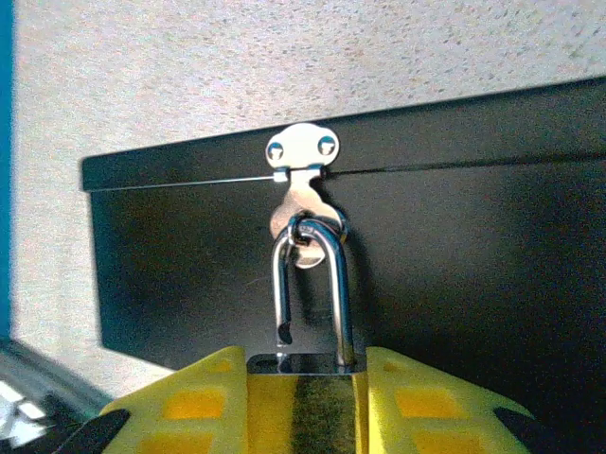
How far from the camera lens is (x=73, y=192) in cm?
49.4

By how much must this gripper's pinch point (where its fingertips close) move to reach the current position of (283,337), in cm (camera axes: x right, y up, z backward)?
(-0.7, 0.7, -0.3)

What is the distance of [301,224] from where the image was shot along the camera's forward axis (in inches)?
3.68

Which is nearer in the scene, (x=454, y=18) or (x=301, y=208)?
(x=301, y=208)

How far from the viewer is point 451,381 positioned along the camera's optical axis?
71 mm

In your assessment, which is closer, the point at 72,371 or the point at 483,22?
the point at 483,22

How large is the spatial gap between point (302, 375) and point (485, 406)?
3.3cm

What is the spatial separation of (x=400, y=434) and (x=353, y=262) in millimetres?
47

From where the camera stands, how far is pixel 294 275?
101 mm

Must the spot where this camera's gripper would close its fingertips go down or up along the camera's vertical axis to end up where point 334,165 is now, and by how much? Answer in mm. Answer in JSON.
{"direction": "up", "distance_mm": 51}

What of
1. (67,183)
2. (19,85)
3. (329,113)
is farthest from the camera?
(19,85)

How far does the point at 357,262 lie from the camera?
0.315 ft

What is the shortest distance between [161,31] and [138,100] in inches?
3.07

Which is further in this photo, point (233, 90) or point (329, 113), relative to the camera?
point (233, 90)

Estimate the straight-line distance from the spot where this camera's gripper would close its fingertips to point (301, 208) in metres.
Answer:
0.041

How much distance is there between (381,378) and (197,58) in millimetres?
375

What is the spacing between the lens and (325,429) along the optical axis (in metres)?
0.072

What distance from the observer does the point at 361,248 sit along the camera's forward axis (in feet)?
0.313

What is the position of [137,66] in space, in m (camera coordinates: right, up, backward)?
(-0.188, 0.185, -0.414)

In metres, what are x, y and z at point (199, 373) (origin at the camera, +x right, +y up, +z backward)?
(-0.022, -0.029, -0.076)

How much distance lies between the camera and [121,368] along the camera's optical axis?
1.492 feet

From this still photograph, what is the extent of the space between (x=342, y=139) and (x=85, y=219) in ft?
1.598

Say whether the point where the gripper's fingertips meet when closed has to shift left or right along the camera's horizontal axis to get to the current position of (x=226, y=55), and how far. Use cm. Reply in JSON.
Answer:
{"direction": "left", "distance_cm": 7.4}

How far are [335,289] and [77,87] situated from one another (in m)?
0.536

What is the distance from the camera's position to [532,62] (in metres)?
0.222

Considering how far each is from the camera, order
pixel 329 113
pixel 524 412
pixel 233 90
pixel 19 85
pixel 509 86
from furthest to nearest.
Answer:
pixel 19 85 → pixel 233 90 → pixel 329 113 → pixel 509 86 → pixel 524 412

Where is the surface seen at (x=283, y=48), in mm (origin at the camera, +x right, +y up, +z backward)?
(-18, 155, -313)
